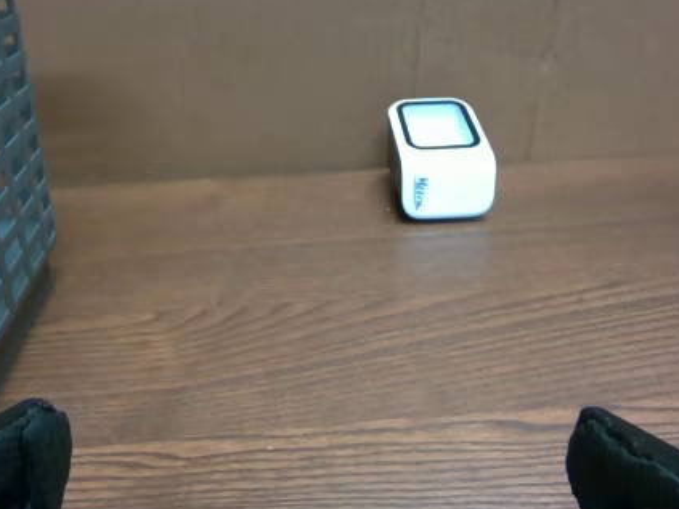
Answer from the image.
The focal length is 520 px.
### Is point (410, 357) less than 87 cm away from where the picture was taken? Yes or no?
Yes

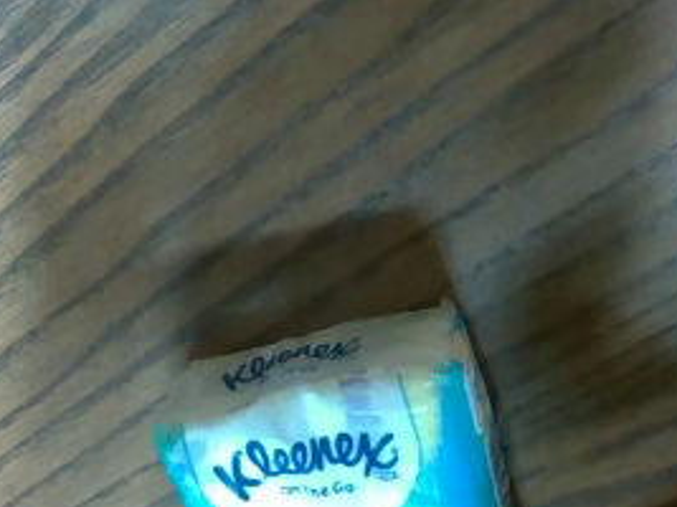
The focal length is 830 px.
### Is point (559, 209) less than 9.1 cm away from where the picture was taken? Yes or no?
No

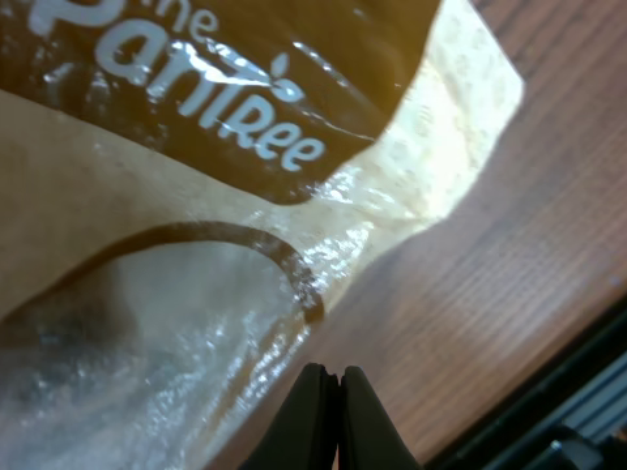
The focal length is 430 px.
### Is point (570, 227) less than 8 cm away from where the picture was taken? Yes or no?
No

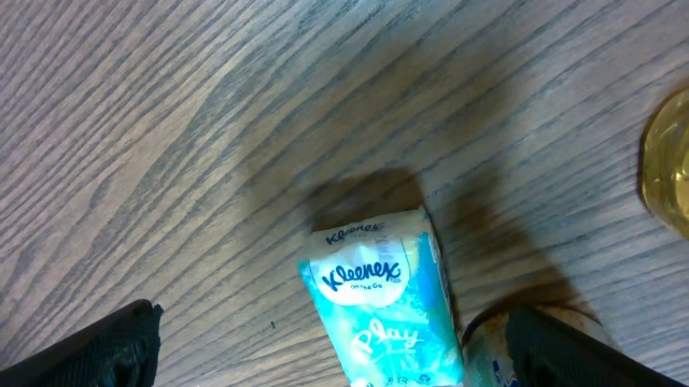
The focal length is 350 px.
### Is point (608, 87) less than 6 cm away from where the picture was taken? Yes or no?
No

